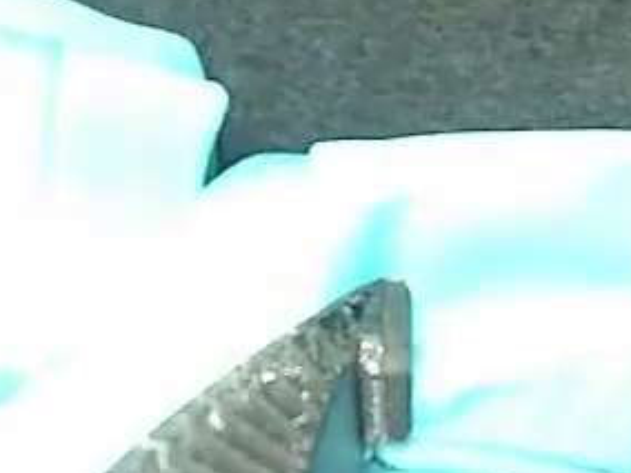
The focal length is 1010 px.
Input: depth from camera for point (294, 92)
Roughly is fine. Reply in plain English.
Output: About 0.14 m from the camera.
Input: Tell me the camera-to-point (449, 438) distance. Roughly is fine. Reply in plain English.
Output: It's about 0.13 m away.
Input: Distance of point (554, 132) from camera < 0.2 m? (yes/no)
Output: yes
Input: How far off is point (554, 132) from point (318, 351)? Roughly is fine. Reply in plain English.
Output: ~0.04 m
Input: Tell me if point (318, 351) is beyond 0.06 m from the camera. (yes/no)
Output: yes
